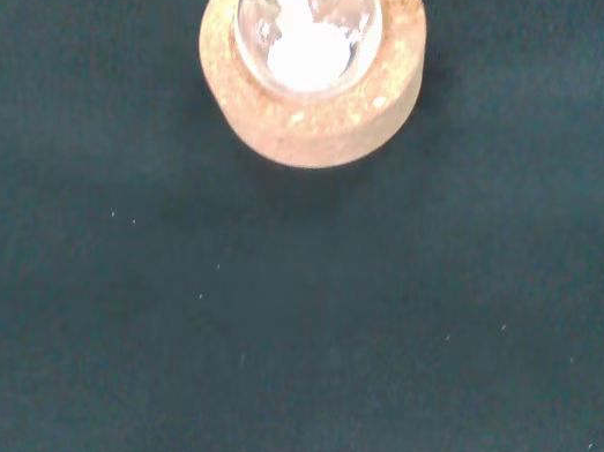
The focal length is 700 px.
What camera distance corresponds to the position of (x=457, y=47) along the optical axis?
27.2 cm

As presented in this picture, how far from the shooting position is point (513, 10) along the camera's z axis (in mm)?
273

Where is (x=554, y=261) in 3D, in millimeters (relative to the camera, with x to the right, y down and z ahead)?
(87, 12, 244)

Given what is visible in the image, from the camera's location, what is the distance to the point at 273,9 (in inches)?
8.67

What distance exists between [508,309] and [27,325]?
0.565 ft

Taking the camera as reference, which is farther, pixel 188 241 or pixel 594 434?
pixel 188 241

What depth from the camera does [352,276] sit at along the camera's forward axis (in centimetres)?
25.0

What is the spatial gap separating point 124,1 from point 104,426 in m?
0.170

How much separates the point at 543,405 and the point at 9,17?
0.258 m

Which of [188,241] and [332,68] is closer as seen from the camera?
[332,68]

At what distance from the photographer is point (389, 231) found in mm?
254

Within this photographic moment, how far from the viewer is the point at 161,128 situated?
0.276 metres

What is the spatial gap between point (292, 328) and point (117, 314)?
0.065m

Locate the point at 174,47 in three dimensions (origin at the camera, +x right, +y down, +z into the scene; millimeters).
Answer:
(-51, -72, 286)

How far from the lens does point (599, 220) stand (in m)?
0.246

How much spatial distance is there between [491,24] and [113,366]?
189 mm

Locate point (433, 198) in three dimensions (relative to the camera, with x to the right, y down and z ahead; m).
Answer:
(0.047, -0.010, 0.255)

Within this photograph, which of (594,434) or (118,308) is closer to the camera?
(594,434)

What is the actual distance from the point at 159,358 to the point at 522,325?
4.96 inches

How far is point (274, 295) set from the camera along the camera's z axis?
0.252m

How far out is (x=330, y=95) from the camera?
238 millimetres
